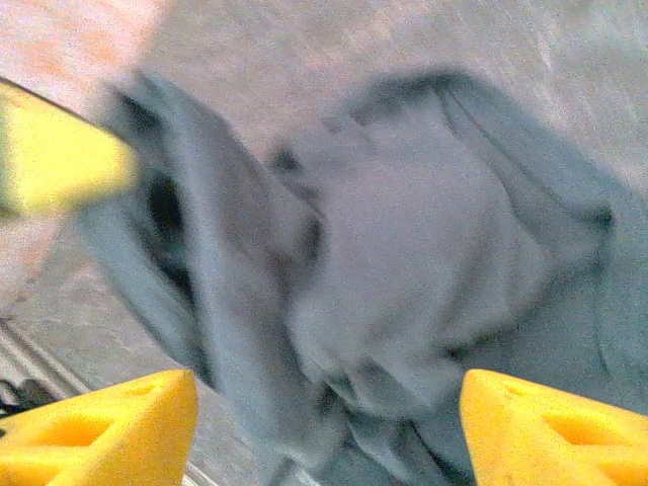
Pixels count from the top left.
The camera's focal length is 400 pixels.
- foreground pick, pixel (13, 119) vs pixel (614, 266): pixel (13, 119)
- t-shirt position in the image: (425, 233)
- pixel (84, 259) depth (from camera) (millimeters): 508
